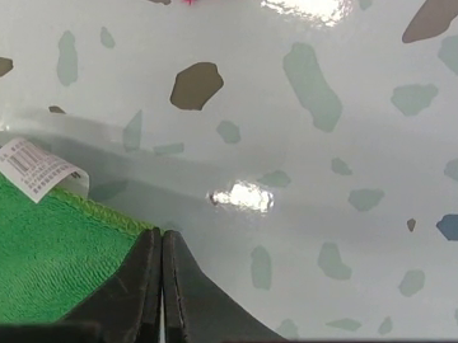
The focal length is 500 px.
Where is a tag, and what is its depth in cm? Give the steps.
Position in the image: (40, 170)
Edge pixels: (28, 196), (50, 153)
Apparent span = √((50 - 28)² + (196 - 153)²) = 48 px
Physical span ≈ 1.6 cm
Distance from the camera = focal length · physical span / apparent span = 500 · 1.6 / 48 = 16.7 cm
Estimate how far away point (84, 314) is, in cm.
8.5
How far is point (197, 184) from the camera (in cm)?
18.2
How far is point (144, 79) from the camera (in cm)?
16.9
